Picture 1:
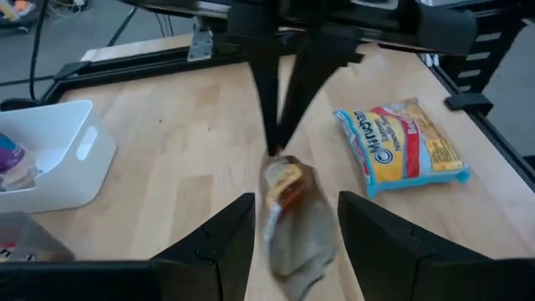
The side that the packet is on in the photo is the right.
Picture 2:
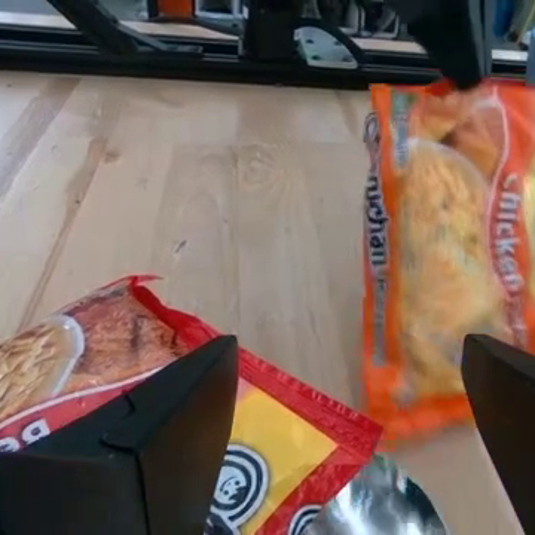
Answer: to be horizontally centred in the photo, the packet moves left.
